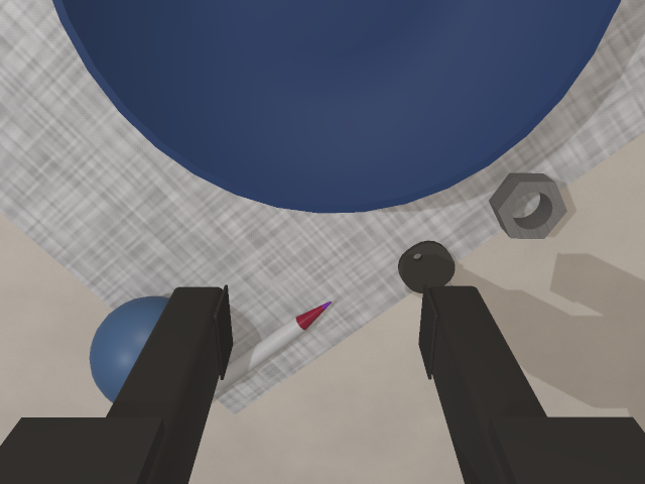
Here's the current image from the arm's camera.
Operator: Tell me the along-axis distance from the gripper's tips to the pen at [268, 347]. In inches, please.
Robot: 3.7 inches
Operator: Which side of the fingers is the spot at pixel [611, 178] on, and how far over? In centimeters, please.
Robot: right: 12.7 centimeters
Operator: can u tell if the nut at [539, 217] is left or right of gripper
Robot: right
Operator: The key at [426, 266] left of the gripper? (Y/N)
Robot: N
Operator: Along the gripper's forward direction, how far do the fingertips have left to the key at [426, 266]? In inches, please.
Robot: 4.0 inches
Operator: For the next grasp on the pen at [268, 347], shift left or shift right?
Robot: left
